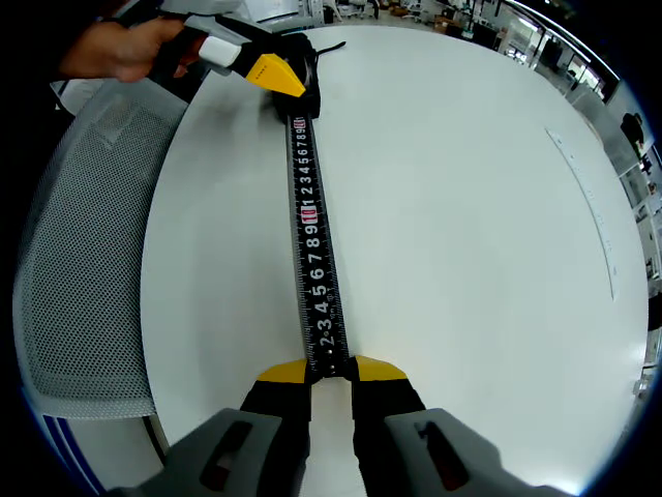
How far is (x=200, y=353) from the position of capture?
13.0cm

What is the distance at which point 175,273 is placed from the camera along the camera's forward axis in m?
0.15

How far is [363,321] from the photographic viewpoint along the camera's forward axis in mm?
132

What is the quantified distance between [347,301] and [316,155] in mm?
107

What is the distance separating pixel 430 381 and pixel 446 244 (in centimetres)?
9.6

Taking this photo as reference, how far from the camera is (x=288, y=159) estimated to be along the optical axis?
0.533ft

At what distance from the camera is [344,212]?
0.503 ft

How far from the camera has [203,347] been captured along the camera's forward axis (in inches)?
5.16

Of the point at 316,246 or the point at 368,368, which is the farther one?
the point at 316,246

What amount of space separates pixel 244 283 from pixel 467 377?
0.17 metres

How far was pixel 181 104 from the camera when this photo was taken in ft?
0.75

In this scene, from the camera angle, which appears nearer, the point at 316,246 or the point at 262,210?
the point at 316,246

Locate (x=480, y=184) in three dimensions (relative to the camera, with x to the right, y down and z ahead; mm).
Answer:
(129, -63, 156)

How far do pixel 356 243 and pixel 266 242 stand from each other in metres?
0.06

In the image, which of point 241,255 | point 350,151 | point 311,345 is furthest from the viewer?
point 350,151

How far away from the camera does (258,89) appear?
8.49 inches

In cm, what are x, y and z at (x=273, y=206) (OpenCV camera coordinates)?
(-4.7, -3.8, 15.9)

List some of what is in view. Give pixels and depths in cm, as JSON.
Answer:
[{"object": "blade", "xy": [313, 249], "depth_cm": 13.0}]
